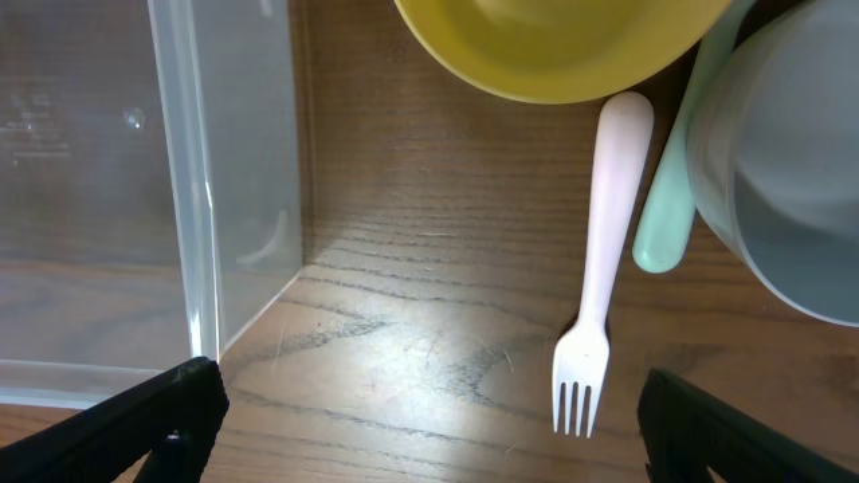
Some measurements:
Imagine arms parked at each side of the frame. Which arm, right or left, would need to stretch more to reach the container at 150,227? right
In a per-half count of items, which half's total, left or right, does the pale green utensil handle at 669,205 not add to? left
